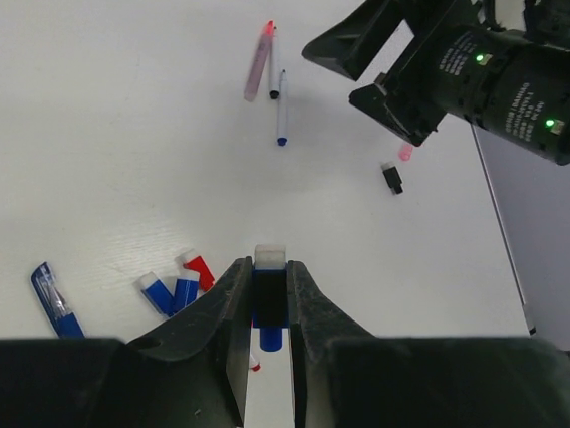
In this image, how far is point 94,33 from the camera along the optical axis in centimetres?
31.1

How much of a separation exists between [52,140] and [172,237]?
0.11 meters

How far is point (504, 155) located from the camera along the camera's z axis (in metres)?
0.66

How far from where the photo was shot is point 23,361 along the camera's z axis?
0.03 m

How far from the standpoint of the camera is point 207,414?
6.3 centimetres

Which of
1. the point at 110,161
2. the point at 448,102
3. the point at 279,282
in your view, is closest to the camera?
the point at 279,282

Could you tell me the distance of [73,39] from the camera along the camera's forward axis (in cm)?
30.1

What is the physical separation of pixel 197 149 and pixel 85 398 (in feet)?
1.05

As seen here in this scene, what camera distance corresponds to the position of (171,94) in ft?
1.11

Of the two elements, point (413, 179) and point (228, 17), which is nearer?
point (228, 17)

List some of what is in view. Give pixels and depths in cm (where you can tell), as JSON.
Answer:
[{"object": "pink cap", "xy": [404, 152]}, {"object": "loose black cap", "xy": [392, 179], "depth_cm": 47.2}, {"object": "red cap", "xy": [202, 272], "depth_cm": 30.3}, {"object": "pen", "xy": [270, 257], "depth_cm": 14.0}]

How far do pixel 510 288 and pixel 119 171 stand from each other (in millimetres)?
572

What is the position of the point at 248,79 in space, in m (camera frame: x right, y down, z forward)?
(-0.036, -0.132, 0.390)

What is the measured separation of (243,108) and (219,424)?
0.34 m

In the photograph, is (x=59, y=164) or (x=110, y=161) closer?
(x=59, y=164)

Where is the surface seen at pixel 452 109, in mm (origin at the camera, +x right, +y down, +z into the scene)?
(112, -70, 264)

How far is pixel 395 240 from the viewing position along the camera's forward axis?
18.18 inches

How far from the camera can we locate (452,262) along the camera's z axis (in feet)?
1.70
